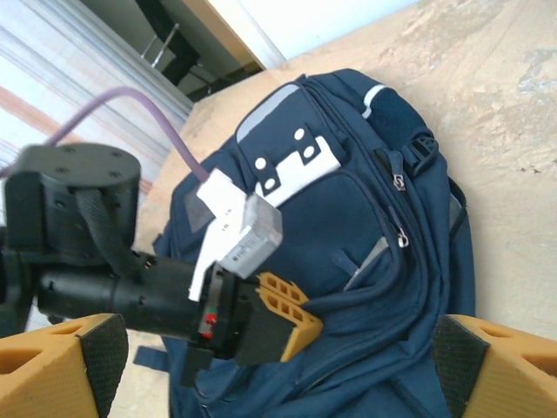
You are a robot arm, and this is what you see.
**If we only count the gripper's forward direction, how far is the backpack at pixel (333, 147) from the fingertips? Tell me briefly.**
Around 25.6 cm to go.

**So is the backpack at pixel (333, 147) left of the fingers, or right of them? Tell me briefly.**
Should be right.

